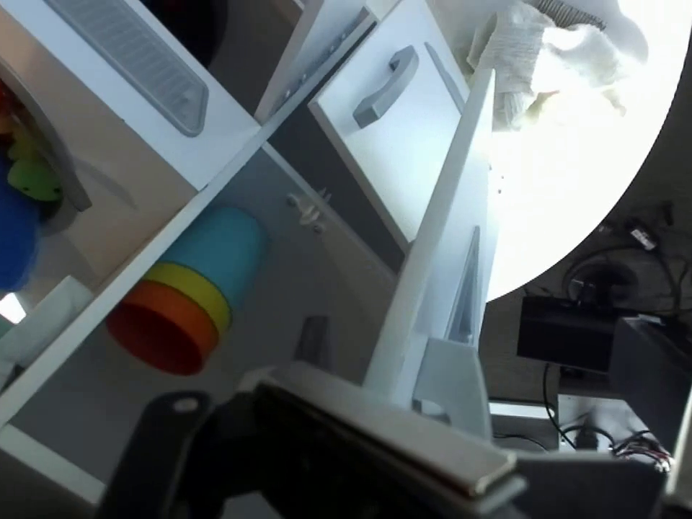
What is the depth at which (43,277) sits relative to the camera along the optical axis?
42.9 centimetres

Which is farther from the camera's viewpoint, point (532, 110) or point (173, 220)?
point (532, 110)

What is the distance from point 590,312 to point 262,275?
1462mm

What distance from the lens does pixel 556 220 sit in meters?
0.737

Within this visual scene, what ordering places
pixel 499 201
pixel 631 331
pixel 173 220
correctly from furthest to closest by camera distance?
pixel 499 201, pixel 173 220, pixel 631 331

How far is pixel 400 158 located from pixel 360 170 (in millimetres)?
64

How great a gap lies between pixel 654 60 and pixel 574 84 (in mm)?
95

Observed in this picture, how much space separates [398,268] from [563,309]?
54.74 inches

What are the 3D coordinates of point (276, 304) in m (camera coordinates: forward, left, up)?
(0.491, 0.064, -0.042)

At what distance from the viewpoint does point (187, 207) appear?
0.319m

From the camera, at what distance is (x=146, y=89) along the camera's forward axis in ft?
1.044

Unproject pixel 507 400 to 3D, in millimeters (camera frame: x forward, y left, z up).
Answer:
(2113, -655, -573)

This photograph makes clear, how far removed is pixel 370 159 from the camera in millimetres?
391

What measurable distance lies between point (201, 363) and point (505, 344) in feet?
5.619

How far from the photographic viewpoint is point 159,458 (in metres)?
0.086

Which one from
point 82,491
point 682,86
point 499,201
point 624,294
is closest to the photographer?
point 82,491

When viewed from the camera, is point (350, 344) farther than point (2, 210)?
Yes

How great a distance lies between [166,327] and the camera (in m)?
0.384

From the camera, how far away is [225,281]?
1.245 ft

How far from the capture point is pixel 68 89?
11.72 inches

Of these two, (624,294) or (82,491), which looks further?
(624,294)

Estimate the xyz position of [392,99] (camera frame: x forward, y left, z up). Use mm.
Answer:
(393, -35, 119)
